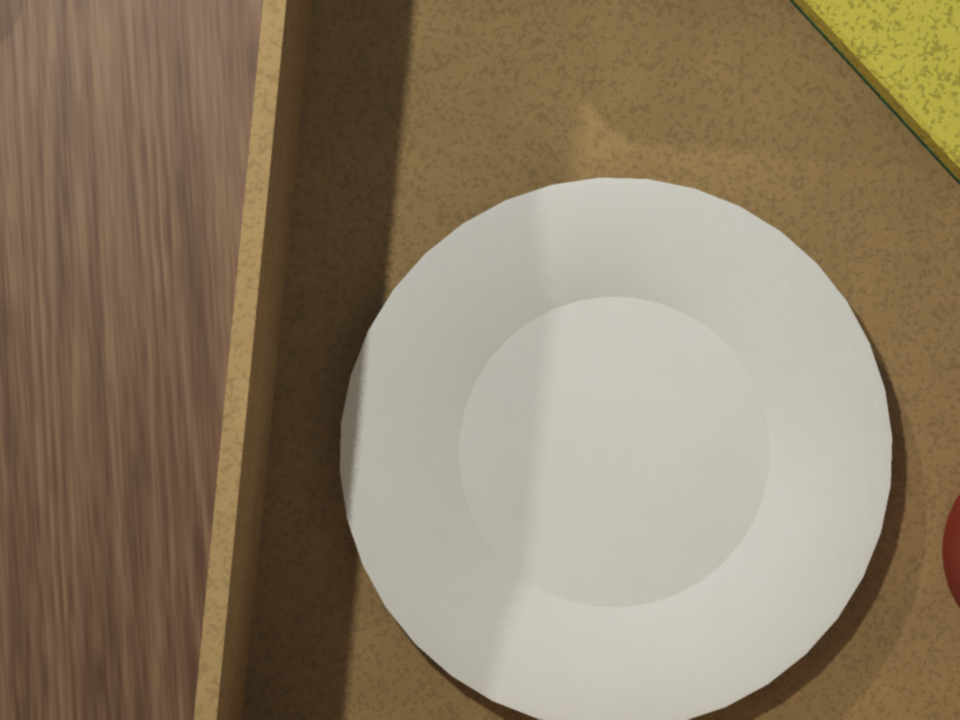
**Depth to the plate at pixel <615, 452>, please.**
100.4 cm

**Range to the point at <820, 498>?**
99.7 cm

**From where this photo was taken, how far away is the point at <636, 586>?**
100.5 cm

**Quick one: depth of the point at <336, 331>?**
100.7 cm

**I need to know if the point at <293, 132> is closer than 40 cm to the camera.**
No

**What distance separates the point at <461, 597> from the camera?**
99.8 cm

